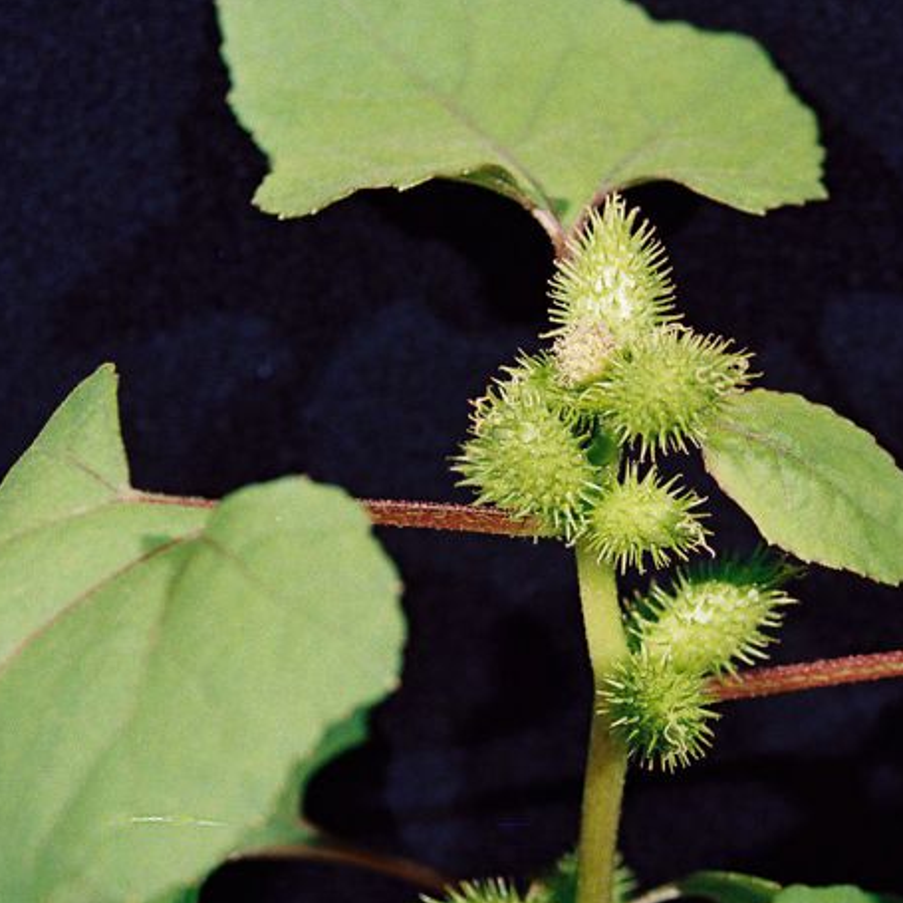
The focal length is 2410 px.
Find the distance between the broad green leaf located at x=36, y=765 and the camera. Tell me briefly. Roughly 25.8 centimetres from the viewpoint.
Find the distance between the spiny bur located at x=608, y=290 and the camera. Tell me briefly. Roughly 28.6 centimetres from the viewpoint.
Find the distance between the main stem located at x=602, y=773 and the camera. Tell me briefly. Roughly 31.0 centimetres from the viewpoint.
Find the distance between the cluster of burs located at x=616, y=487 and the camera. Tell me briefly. Roughly 29.0 centimetres from the viewpoint.
